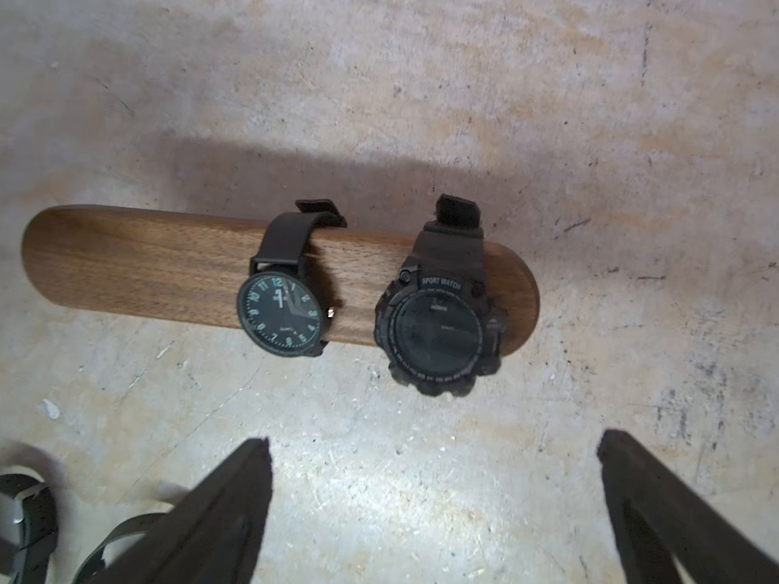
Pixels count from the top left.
[request] Should a hand pushing the green-numeral watch located at 283,314 toward the gripper rest on its right side, camera's view?
a. no
b. yes
[reply] a
[request] Going sideways from the left border of the picture to the green-numeral watch located at 283,314, would the path cross the sport watch located at 437,330's horizontal position?
a. no
b. yes
[reply] a
[request] If the image were mirrored left to right before planning, on which side, right or left, would the stand located at 140,265 appear?
a. right
b. left
[reply] a
